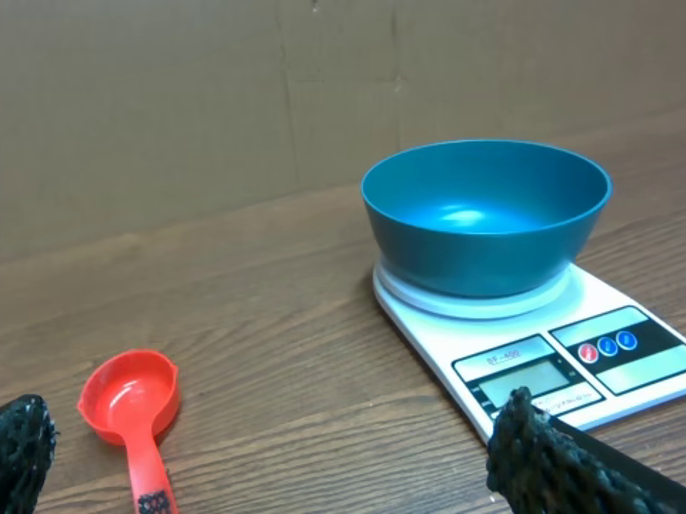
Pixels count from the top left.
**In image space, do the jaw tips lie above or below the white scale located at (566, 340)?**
below

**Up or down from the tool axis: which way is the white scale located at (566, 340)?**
down

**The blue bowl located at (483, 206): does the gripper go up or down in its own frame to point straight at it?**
down

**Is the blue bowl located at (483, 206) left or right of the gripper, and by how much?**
right by 17.8 cm

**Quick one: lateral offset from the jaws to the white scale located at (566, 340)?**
right by 18.6 cm

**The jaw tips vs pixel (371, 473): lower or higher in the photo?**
higher

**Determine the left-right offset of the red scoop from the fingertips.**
left by 10.4 cm

